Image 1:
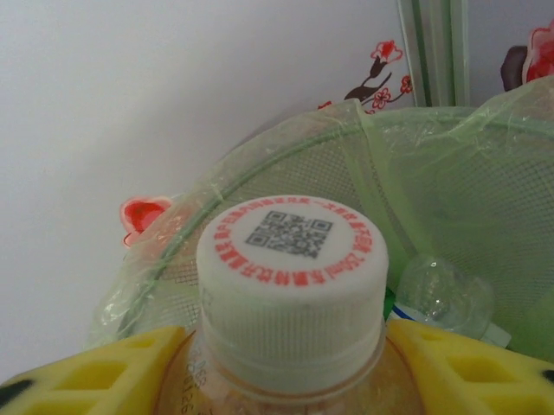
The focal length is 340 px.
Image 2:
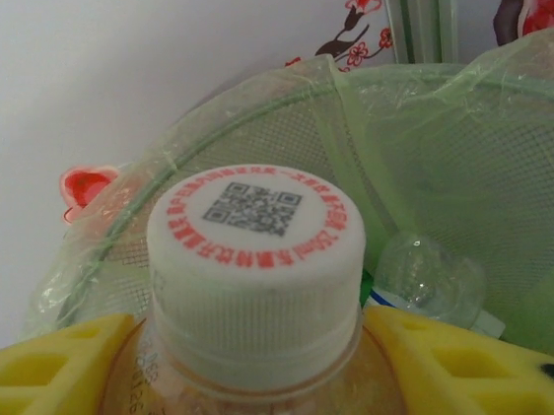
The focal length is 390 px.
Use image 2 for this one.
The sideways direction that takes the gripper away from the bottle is left.
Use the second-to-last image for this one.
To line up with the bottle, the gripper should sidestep right.
